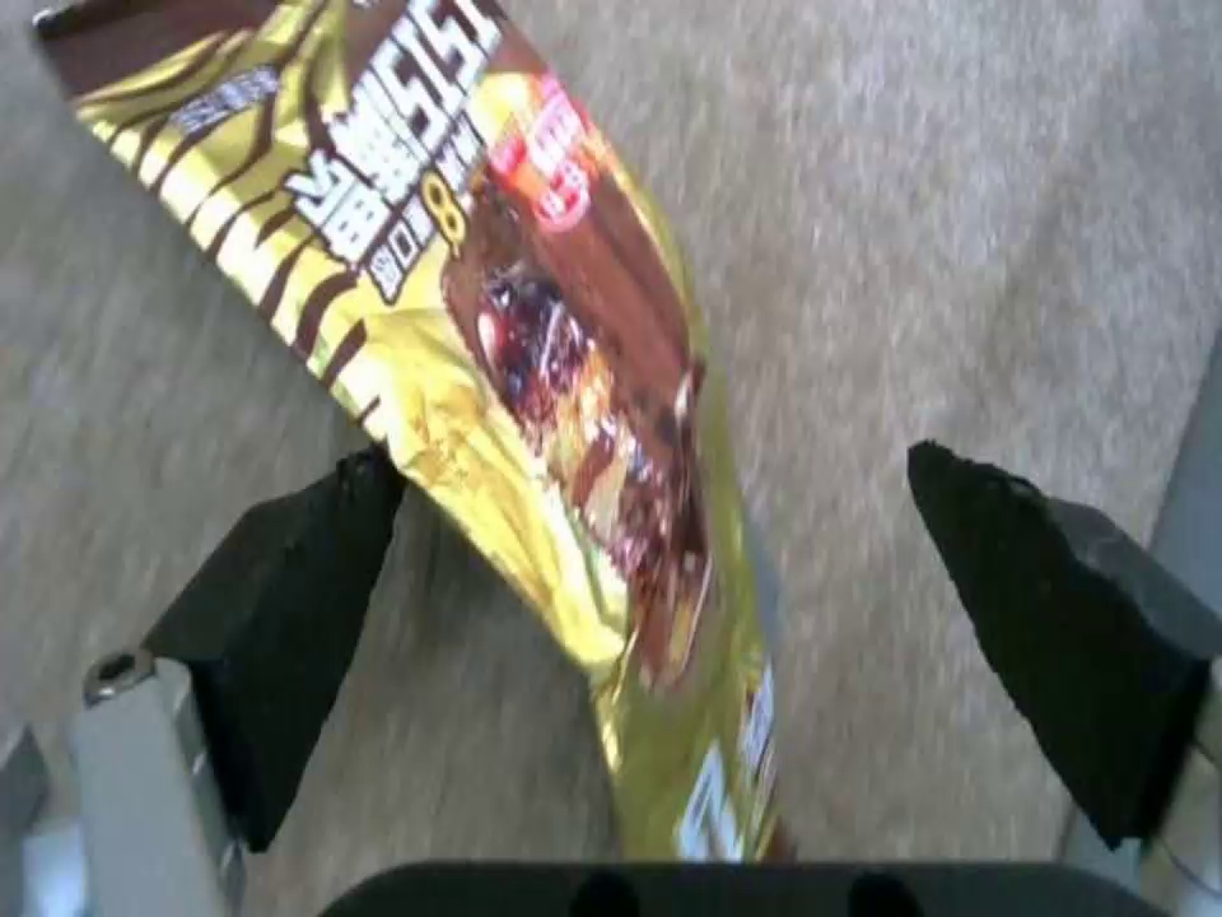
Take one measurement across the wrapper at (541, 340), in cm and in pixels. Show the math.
Physical size ≈ 7.1 cm
Opposite edges: (390, 454), (672, 243)
Apparent size = √((672 - 390)² + (454 - 243)²) = 352 px
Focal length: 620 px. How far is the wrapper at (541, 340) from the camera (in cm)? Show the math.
Distance = focal length × physical size / apparent size = 620 × 7.1 / 352 = 12.5 cm
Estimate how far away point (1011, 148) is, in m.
0.253
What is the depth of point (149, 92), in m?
0.105
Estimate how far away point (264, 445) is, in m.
0.120
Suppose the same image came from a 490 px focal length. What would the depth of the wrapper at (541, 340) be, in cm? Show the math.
Distance = focal length × physical size / apparent size = 490 × 7.1 / 352 = 9.9 cm
